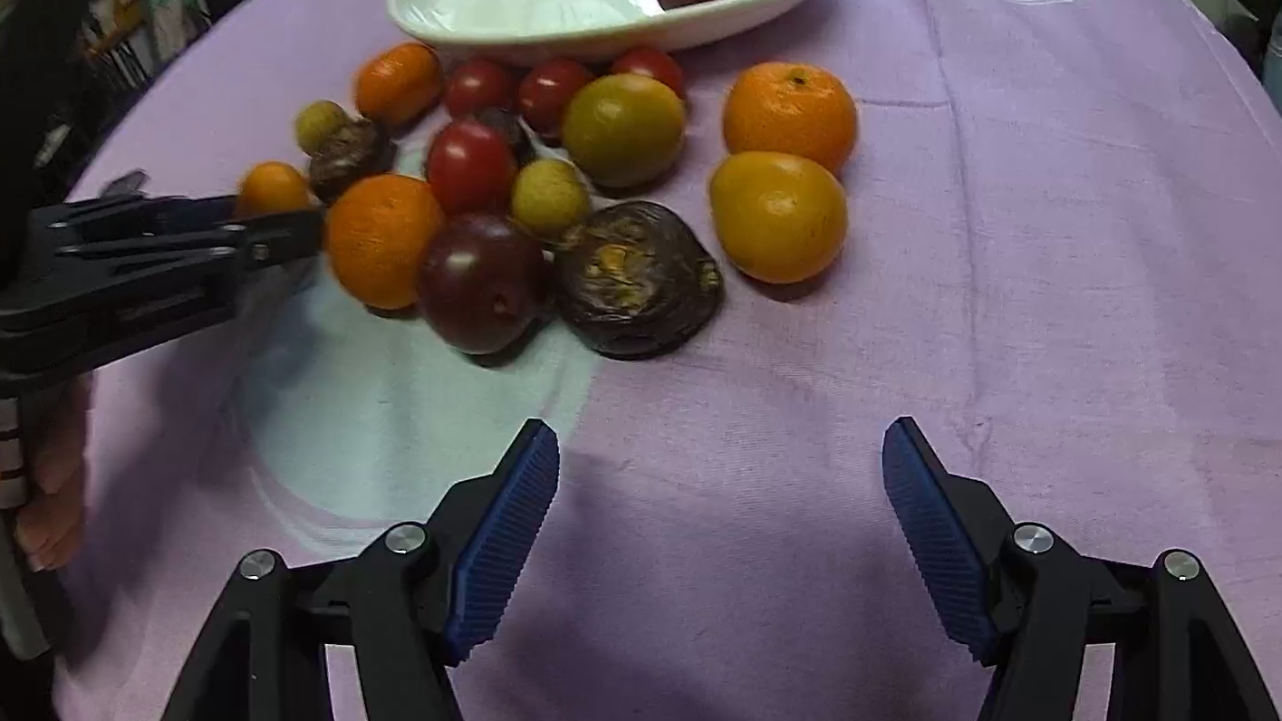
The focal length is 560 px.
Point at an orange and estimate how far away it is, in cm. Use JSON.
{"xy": [776, 207], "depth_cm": 14.4}
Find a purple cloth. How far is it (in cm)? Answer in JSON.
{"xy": [1099, 268], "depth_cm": 16.0}
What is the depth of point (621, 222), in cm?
14.8
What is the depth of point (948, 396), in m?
0.139
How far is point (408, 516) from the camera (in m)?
0.121
